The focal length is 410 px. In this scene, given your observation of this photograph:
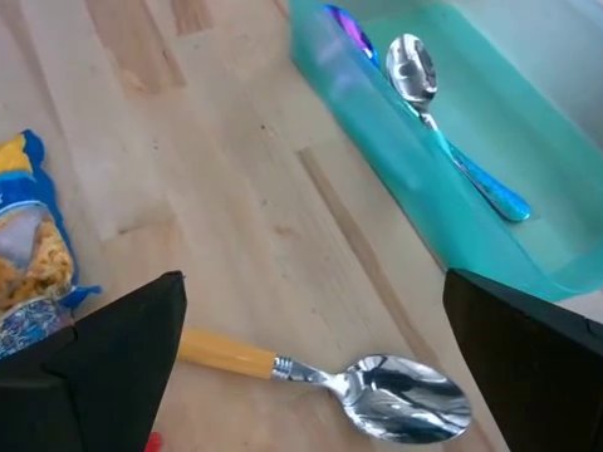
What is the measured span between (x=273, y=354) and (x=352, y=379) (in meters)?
0.04

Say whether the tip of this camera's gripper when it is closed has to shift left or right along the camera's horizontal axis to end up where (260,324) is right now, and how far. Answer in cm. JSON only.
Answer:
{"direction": "left", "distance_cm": 2.9}

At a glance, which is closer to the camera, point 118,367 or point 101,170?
point 118,367

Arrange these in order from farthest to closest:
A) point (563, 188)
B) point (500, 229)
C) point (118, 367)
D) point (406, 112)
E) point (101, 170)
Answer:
point (563, 188) → point (101, 170) → point (406, 112) → point (500, 229) → point (118, 367)

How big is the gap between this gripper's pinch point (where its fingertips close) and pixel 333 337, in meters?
0.12

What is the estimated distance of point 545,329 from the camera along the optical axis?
0.07m

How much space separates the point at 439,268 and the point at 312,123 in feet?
0.42

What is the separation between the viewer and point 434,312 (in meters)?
0.24

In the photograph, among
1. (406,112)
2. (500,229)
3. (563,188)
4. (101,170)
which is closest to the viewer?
(500,229)

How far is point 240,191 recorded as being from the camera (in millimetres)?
255

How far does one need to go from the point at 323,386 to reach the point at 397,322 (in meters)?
0.06

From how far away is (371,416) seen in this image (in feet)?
0.65

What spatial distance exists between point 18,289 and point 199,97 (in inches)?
6.49

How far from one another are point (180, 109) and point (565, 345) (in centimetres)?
26.1

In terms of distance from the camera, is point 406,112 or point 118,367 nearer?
point 118,367

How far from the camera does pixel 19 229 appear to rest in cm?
19.2

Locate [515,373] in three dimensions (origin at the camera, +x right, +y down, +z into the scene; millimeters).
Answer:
(42, 29, 82)

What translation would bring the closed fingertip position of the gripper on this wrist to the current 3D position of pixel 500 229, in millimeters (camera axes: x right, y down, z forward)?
(86, -17, 85)

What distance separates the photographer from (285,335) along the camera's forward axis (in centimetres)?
22.1

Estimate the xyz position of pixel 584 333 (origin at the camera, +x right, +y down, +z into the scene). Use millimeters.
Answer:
(49, 19, 72)

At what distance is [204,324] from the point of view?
0.712 ft

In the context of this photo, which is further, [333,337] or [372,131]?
[372,131]

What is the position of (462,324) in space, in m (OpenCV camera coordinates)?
(0.039, 0.024, 0.100)

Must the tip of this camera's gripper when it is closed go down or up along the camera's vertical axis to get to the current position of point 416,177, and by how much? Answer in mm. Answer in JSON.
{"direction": "up", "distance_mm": 46}

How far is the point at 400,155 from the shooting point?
244mm

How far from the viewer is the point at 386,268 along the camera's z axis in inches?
9.72

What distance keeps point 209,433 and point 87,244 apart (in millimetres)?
121
